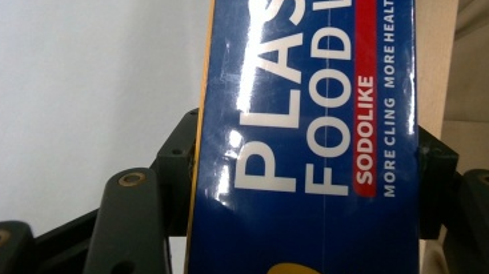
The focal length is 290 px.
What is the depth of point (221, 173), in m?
0.075
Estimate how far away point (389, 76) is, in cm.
7.8
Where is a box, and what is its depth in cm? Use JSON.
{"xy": [304, 217], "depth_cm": 7.1}
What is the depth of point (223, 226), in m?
0.072
